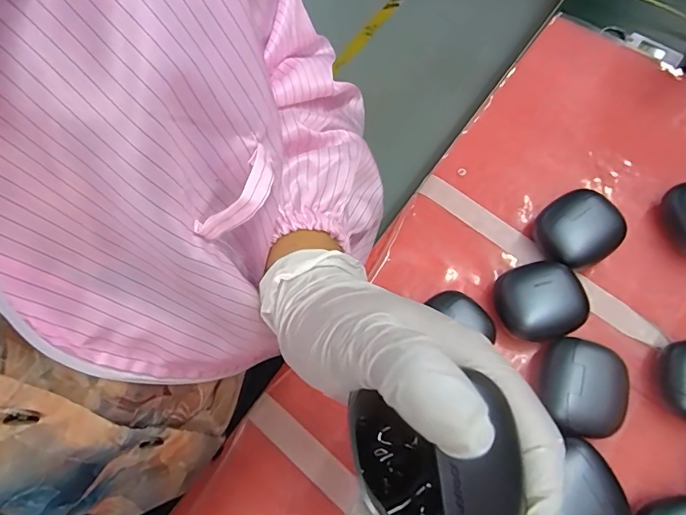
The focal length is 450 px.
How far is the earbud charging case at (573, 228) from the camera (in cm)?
32.2
